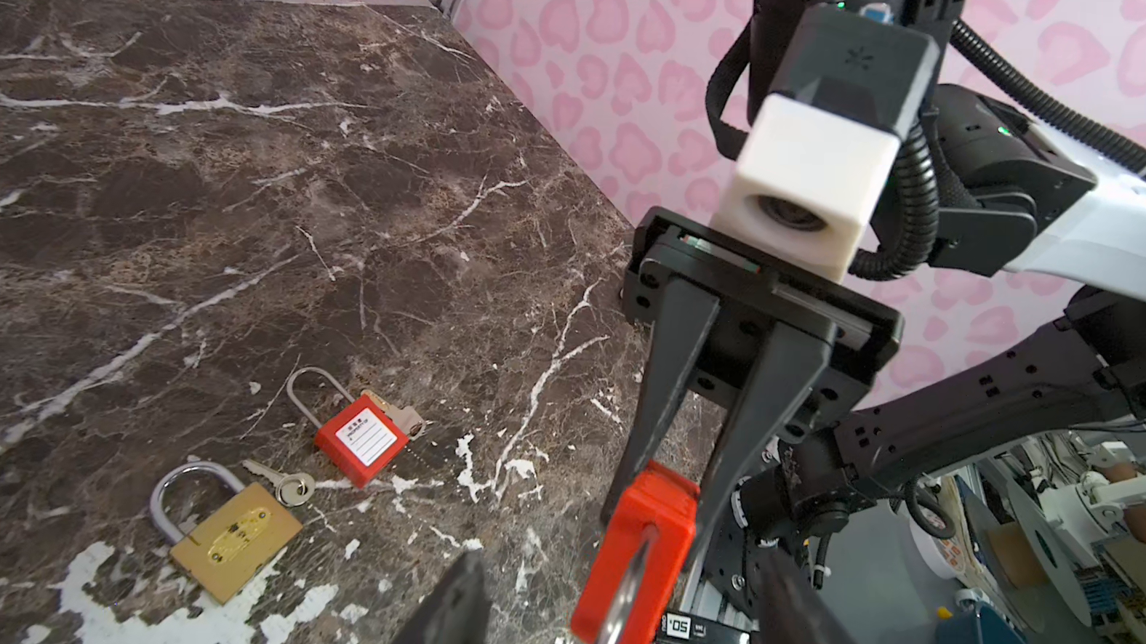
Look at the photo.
Longest visible extent of the brass padlock seen at (x=238, y=539)? A rough figure will do.

77 mm.

Which has the larger depth value, the brass padlock seen at (x=238, y=539) or the small key seen at (x=295, y=488)?

The small key.

